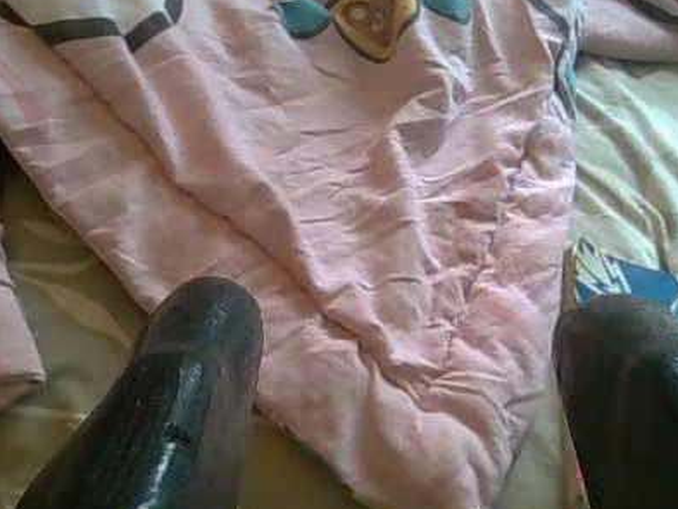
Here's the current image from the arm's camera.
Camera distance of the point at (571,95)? The camera is 45.6 centimeters from the point at (571,95).
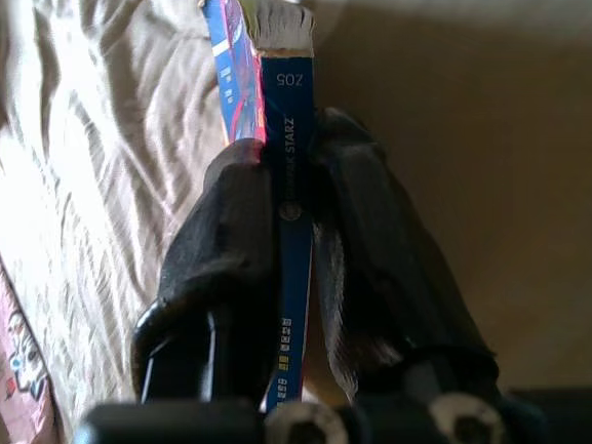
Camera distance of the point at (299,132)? The camera is 8.1 centimeters from the point at (299,132).
